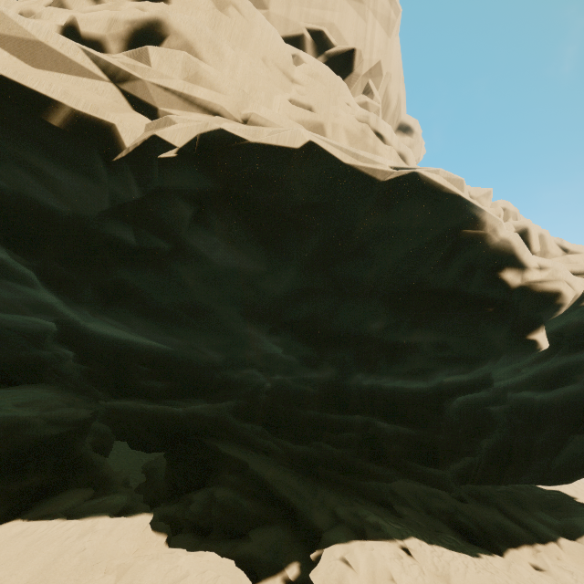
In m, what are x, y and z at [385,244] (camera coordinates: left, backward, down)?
(-1.78, -5.54, -0.91)

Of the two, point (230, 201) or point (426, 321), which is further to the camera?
point (426, 321)

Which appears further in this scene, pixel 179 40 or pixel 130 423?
pixel 130 423

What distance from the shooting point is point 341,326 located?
6.95 metres

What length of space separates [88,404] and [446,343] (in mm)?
10207

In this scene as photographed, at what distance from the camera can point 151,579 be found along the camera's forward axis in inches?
165

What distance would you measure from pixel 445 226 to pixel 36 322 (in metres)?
12.0

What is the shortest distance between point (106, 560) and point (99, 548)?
341mm

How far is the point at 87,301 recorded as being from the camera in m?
6.28

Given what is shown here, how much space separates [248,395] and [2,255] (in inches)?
319

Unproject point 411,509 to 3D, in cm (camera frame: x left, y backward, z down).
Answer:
(-478, -1171, 873)

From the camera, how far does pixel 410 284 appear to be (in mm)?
6168

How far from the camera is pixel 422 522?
35.7ft

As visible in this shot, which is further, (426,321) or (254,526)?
(254,526)

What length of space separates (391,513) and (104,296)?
41.6 ft

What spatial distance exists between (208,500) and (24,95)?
11.8 metres

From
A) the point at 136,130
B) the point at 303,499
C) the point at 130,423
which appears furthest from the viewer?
the point at 130,423

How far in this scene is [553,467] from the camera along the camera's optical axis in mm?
12805

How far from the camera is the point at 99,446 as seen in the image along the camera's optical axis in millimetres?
10469

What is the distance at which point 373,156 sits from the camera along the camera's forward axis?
491 centimetres

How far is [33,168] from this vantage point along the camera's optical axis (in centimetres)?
480

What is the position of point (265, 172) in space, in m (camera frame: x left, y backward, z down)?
(0.41, -4.48, -1.83)

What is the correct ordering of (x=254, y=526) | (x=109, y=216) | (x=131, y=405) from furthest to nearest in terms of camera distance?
(x=131, y=405), (x=254, y=526), (x=109, y=216)
